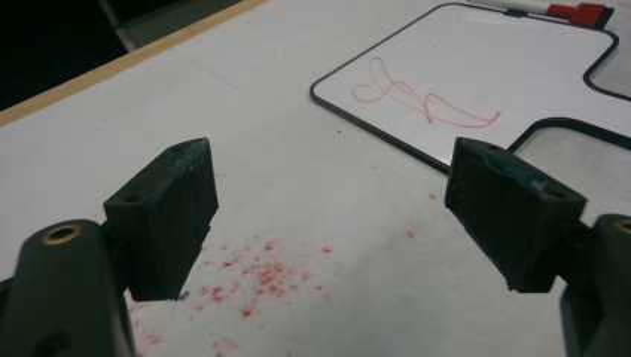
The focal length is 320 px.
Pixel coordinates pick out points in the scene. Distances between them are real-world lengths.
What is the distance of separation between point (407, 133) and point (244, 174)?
4.51 inches

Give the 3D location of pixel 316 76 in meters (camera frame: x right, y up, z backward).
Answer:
(0.000, 0.093, -0.293)

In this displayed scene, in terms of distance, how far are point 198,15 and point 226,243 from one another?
173.5 cm

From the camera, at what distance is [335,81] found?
0.909 feet

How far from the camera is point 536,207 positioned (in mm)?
73

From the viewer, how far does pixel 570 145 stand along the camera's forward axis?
0.639ft

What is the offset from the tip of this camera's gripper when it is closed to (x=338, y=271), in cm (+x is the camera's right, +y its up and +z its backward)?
(0.7, -5.2, -5.8)

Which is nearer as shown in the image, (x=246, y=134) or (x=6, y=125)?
(x=246, y=134)

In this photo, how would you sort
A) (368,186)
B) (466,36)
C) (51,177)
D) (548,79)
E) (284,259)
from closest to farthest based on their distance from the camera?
(284,259) < (368,186) < (548,79) < (51,177) < (466,36)

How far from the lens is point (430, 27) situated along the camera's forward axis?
1.022ft

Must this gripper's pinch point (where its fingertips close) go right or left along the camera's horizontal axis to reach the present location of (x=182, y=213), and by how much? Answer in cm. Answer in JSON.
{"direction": "left", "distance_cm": 4.0}

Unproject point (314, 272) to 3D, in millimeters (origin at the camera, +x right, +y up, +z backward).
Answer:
(-1, -49, -167)

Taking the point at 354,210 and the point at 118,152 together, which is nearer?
the point at 354,210

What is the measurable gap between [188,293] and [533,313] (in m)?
0.165

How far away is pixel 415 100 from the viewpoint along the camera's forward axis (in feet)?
0.792

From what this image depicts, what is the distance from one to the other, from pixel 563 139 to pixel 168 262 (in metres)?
0.229

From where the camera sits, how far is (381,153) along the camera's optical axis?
0.215 meters

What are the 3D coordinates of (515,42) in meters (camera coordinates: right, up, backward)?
(0.169, 0.115, -0.271)

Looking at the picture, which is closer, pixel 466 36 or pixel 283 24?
pixel 466 36

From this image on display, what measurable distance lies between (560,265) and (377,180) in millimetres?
130

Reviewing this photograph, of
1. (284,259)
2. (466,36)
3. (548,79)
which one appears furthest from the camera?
(466,36)

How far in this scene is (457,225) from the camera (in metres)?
0.172

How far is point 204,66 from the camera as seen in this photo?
0.342m

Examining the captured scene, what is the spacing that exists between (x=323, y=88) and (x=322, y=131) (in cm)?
5.2

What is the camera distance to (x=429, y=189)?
0.624 feet

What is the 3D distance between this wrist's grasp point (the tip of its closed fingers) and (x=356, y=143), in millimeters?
123

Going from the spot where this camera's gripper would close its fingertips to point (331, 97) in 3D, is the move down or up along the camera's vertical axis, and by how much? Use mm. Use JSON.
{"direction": "up", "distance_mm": 61}
